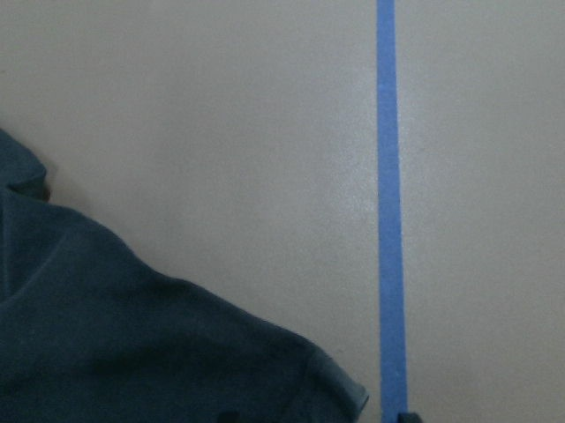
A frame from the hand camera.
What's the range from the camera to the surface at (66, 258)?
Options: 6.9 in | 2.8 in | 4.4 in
6.9 in
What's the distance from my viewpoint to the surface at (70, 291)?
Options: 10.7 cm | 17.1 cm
17.1 cm
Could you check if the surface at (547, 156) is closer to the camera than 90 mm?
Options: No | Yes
No
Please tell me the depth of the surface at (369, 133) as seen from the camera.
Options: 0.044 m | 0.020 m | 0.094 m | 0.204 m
0.204 m
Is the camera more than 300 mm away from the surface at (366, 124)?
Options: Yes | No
No
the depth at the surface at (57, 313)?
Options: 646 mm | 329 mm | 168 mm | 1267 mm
168 mm
